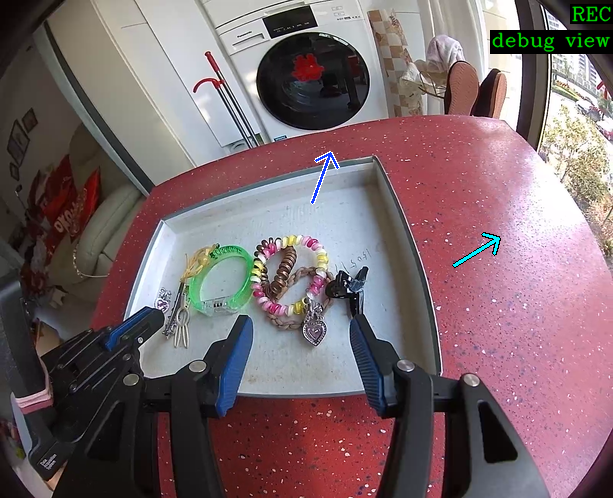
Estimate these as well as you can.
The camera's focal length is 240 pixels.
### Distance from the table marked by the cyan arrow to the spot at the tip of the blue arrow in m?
0.24 m.

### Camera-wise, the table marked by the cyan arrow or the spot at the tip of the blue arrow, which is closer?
The table marked by the cyan arrow.

